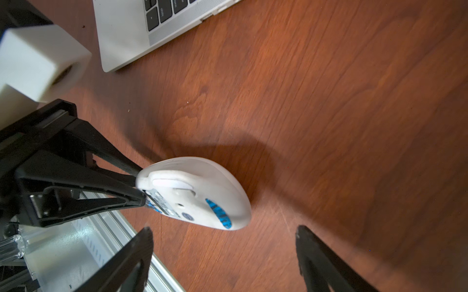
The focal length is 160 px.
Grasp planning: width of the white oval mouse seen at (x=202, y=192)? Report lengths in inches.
Looks like 2.1 in.
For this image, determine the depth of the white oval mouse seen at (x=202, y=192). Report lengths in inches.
Estimated at 4.5 in.
